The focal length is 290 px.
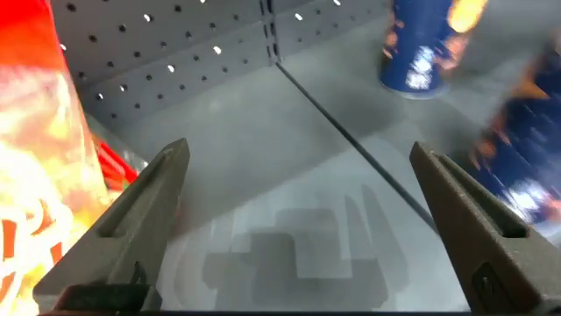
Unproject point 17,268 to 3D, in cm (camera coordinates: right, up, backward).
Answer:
(-10.9, -4.3, -12.0)

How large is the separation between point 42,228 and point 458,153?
274 millimetres

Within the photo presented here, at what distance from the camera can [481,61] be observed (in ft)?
0.97

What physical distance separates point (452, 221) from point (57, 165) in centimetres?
17.2

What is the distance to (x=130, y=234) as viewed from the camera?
7.9cm

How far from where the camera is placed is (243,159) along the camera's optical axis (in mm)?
253

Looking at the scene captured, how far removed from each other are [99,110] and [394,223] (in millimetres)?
282

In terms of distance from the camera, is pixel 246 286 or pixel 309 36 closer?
pixel 246 286

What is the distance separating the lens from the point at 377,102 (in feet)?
0.91

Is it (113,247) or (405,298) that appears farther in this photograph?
(405,298)

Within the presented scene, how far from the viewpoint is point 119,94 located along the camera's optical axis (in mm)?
276

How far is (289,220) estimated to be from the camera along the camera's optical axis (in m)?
0.21

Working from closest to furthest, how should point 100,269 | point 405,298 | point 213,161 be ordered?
point 100,269
point 405,298
point 213,161

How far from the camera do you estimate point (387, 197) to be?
0.712ft

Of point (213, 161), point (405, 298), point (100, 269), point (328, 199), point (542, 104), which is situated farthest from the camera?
point (213, 161)

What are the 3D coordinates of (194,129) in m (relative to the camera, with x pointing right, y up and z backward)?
(-0.084, 0.033, -0.282)

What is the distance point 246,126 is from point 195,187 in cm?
7.6

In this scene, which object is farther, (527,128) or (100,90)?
(100,90)

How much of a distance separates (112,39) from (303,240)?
231mm

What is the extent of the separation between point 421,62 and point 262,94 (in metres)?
0.15

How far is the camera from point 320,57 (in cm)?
32.7

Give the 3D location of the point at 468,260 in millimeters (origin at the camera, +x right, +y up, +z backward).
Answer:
(58, -30, -89)

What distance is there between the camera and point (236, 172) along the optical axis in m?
0.25
